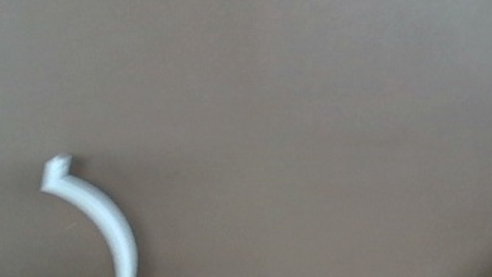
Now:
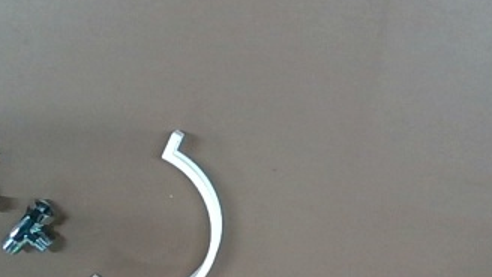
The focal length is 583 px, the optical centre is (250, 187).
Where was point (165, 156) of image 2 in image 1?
[51, 186]
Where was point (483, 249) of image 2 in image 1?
[411, 208]
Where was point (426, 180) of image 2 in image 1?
[334, 149]
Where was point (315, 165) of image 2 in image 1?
[213, 159]
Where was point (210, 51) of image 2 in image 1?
[73, 63]
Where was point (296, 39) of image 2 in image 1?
[159, 31]
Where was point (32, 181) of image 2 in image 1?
out of view
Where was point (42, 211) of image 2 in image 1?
out of view
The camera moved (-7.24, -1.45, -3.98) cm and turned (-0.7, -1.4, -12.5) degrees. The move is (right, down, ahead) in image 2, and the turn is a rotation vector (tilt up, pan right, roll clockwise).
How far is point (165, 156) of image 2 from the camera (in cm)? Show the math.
Match in image 1: (51, 186)
Lens distortion: small
Without the rotation = (51, 186) rotated by (0.7, 1.4, 12.5) degrees = (72, 138)
Shift in x = 72 - 165 = -93 px
Pixels from centre = 72 - 250 = -178 px
Depth = (focal length * move right - pixels from centre * move ahead) / shift = (583 * (-7.24) - (-178) * (-3.98)) / (-93) = (-4220.92 - 708.44) / (-93) = -4929.36 / (-93) = 53.0 cm
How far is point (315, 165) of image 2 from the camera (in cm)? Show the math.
Match in image 1: (213, 159)
Lens distortion: small
Without the rotation = (213, 159) rotated by (0.7, 1.4, 12.5) degrees = (235, 146)
Shift in x = 235 - 315 = -80 px
Pixels from centre = 235 - 250 = -15 px
Depth = (focal length * move right - pixels from centre * move ahead) / shift = (583 * (-7.24) - (-15) * (-3.98)) / (-80) = (-4220.92 - 59.7) / (-80) = -4280.62 / (-80) = 53.5 cm
